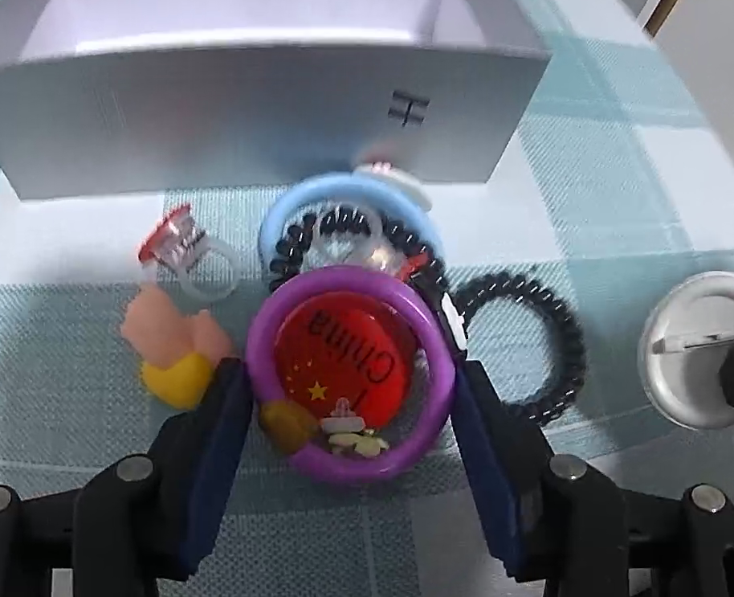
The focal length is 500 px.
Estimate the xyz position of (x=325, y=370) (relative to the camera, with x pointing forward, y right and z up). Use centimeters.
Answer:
(12.9, -1.1, -1.9)

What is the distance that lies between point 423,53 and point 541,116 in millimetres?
107

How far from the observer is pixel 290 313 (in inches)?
4.54

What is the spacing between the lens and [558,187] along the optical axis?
7.42 inches

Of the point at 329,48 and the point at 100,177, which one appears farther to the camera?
the point at 100,177

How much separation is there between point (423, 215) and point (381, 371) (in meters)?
0.057

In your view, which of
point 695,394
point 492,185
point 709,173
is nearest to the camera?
point 695,394

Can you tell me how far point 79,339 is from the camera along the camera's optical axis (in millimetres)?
134

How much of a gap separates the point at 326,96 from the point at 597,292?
11.8 centimetres

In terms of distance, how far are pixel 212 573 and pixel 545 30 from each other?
0.296 metres

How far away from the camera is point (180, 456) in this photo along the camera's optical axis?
8.0 centimetres

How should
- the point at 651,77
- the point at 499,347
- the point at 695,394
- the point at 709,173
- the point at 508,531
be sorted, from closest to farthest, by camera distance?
the point at 508,531
the point at 695,394
the point at 499,347
the point at 709,173
the point at 651,77

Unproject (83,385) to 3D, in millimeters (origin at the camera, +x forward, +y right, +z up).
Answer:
(129, -84, -28)

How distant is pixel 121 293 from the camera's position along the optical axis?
0.143m

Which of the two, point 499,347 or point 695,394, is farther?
point 499,347

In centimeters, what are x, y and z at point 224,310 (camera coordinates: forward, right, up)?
(14.6, -4.3, -0.4)

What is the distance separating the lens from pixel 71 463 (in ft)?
0.389

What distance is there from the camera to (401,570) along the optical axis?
122mm

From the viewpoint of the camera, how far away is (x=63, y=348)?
132 mm

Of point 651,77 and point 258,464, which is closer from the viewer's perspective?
point 258,464

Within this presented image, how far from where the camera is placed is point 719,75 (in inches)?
16.59

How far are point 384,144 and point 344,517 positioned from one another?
114mm

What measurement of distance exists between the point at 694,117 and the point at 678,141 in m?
0.035
